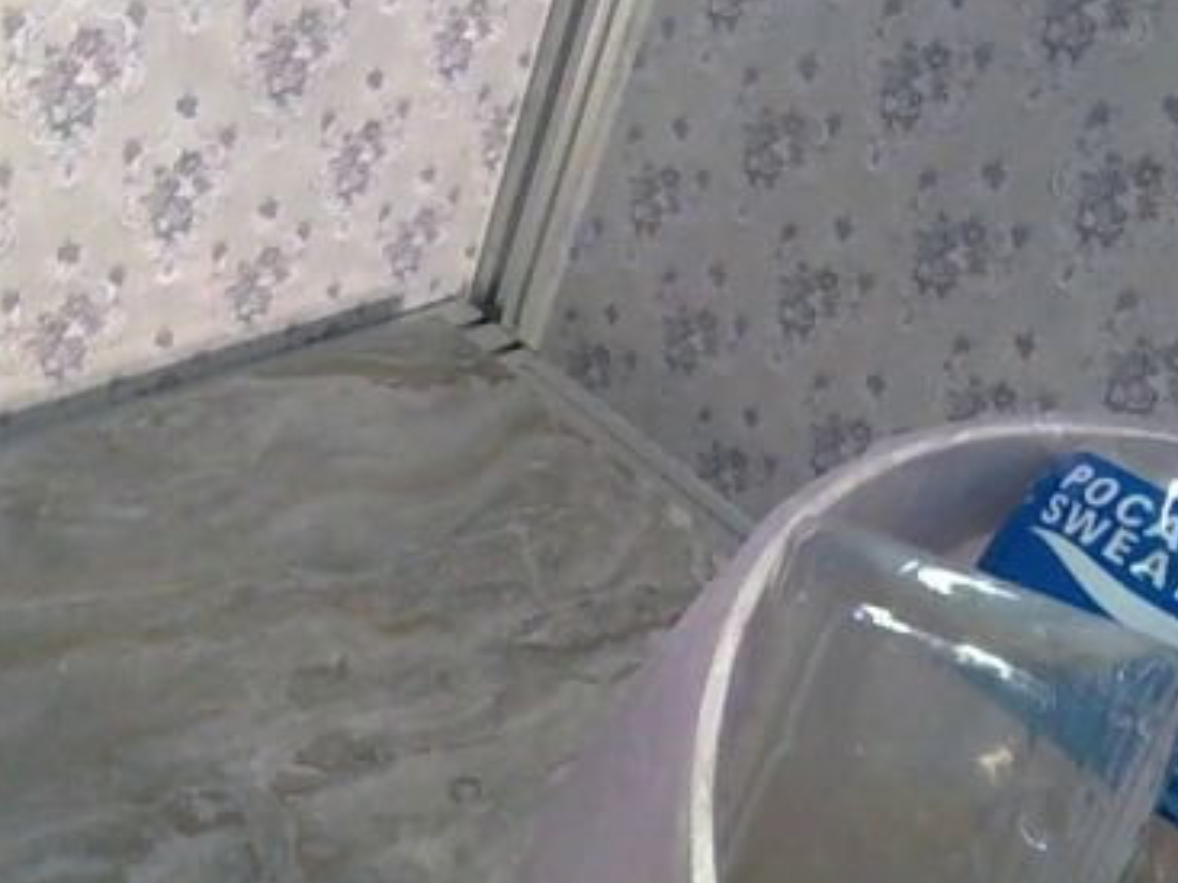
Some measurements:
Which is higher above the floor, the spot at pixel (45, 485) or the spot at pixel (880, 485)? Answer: the spot at pixel (880, 485)
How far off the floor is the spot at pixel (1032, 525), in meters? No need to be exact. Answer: approximately 0.29 m
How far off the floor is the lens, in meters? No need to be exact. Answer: approximately 0.41 m
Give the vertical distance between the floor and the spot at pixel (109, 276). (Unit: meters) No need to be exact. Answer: approximately 0.06 m
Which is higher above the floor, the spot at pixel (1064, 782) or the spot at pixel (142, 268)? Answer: the spot at pixel (1064, 782)
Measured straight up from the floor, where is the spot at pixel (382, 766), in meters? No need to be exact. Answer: approximately 0.00 m
